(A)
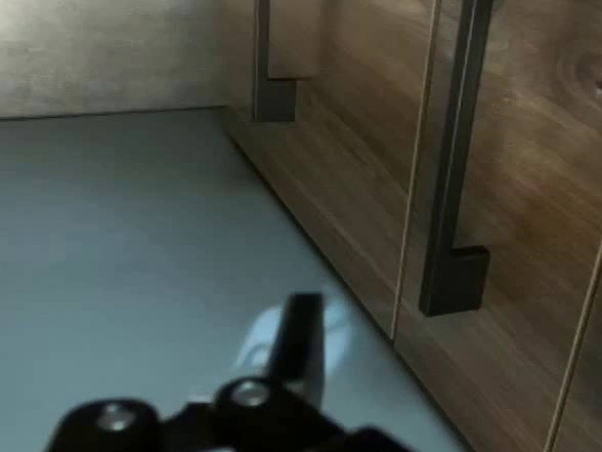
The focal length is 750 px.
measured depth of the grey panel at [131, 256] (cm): 60.2
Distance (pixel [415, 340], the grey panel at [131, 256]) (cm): 25.0
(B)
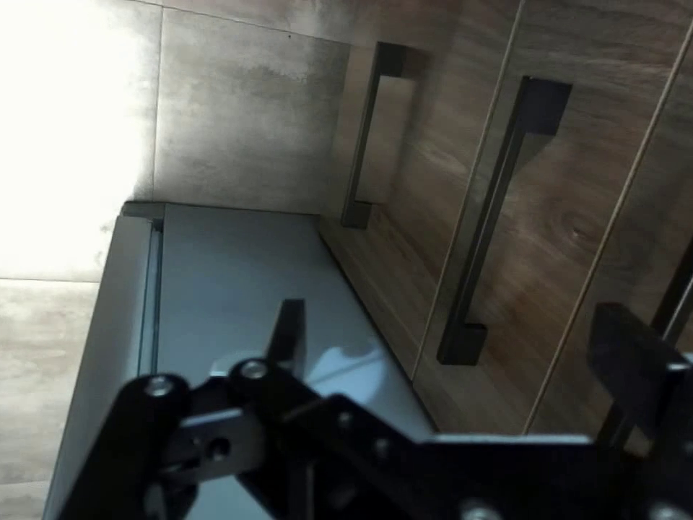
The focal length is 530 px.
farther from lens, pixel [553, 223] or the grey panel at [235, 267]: grey panel at [235, 267]
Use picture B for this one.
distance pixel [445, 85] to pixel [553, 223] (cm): 20.9
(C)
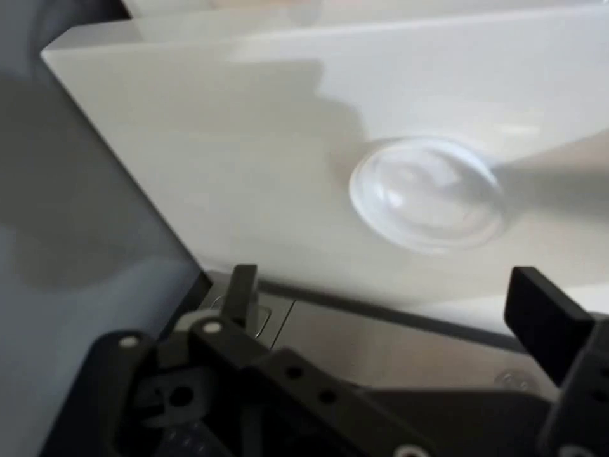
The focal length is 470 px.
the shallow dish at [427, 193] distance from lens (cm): 28.5
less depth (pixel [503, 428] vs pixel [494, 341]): pixel [503, 428]
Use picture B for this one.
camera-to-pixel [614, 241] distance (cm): 30.1
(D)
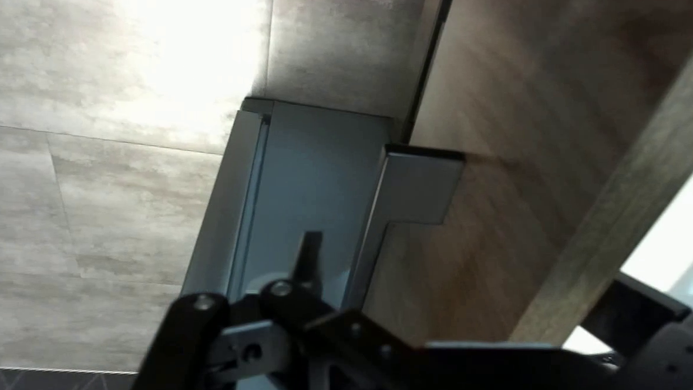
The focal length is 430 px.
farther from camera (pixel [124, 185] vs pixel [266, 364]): pixel [124, 185]
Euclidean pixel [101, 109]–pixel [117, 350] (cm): 85.2
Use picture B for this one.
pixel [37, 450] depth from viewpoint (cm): 100.9
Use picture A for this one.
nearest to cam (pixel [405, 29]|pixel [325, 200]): pixel [405, 29]
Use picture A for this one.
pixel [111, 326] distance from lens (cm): 52.6
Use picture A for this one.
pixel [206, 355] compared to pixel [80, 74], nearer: pixel [206, 355]
